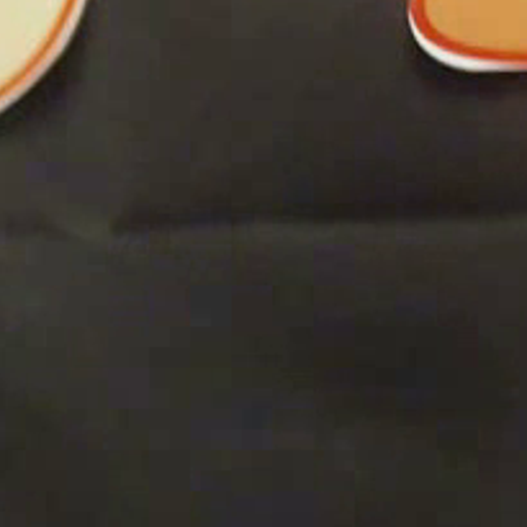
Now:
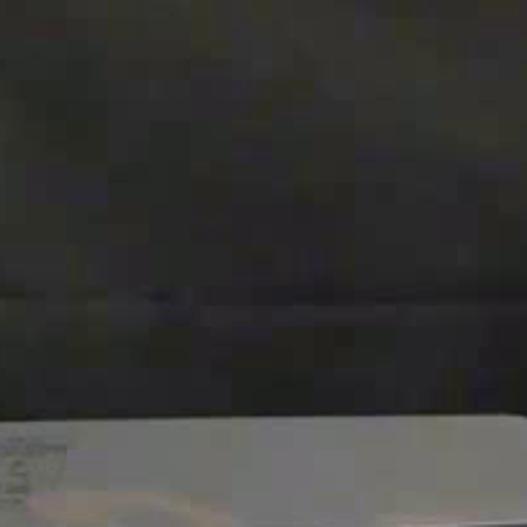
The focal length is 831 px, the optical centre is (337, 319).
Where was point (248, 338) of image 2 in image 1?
out of view
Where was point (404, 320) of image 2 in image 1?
out of view
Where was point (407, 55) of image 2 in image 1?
[502, 499]
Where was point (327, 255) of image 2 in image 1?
out of view
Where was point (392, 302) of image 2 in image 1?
out of view
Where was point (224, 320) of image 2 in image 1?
out of view
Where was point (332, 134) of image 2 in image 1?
out of view
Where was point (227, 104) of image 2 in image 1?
out of view
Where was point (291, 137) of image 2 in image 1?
out of view
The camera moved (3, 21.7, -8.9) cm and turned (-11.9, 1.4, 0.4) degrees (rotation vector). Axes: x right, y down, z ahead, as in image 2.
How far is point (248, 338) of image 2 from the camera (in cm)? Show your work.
In image 1: out of view, so can't triangulate
Depth by eye ≈ 64.8 cm
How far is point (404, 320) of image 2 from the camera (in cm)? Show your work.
In image 1: out of view, so can't triangulate
Depth by eye ≈ 62.9 cm
